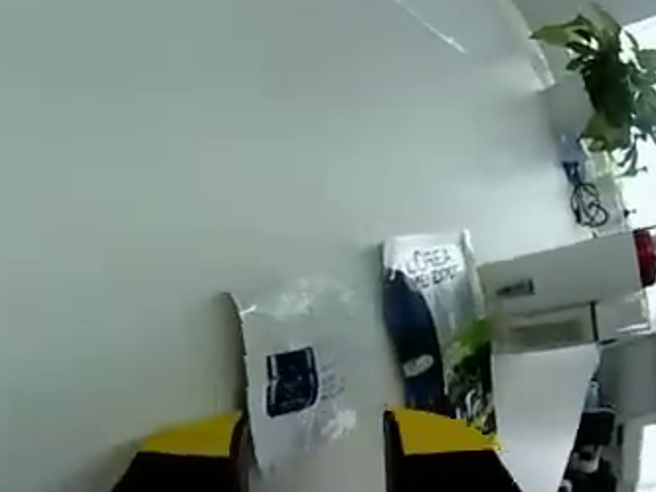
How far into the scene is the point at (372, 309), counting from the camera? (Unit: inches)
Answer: It's about 7.5in away.
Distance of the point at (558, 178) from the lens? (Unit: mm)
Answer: 778mm or so.
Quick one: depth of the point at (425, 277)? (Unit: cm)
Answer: 22.1cm.
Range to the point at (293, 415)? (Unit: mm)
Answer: Its depth is about 144mm.
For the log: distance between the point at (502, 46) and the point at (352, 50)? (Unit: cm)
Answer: Best guess: 58.5cm.
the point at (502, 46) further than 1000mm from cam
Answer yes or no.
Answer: no
